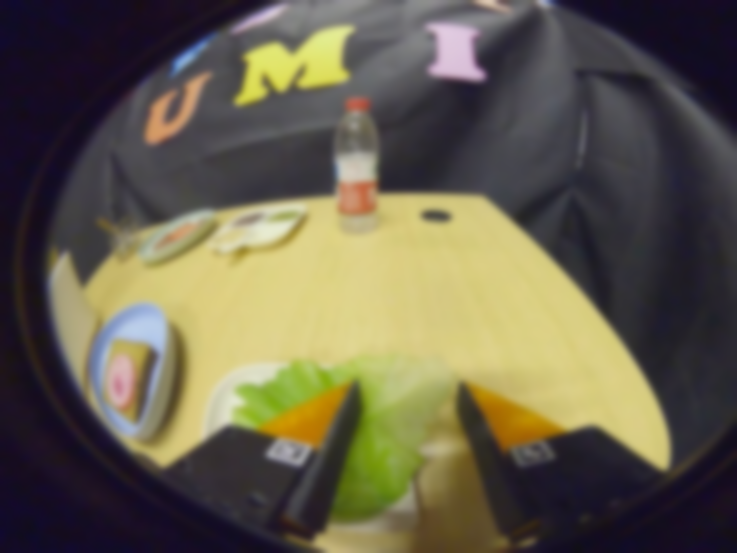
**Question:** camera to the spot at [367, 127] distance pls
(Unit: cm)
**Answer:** 27.9 cm

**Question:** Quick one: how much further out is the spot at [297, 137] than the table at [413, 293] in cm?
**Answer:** 29.6 cm

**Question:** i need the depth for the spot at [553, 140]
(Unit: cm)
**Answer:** 45.4 cm

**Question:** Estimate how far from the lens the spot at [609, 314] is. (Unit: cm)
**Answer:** 41.9 cm

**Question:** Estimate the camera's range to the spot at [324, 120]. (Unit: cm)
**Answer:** 52.8 cm

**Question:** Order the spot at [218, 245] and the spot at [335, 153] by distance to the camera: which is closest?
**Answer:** the spot at [335, 153]

